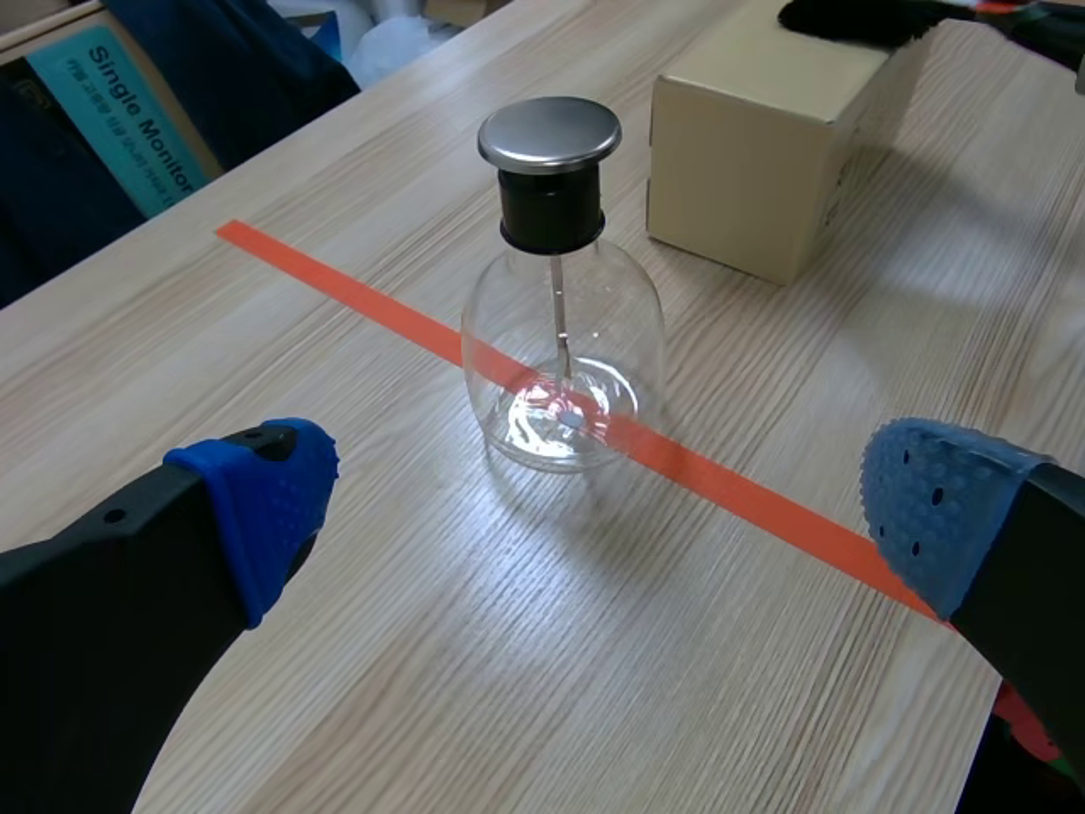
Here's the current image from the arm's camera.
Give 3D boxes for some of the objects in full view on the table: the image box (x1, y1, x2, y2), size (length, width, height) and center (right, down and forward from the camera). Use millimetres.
- clear glass pump bottle: [461, 97, 665, 471]; [80, 59, 155]; [6, -34, 278] mm

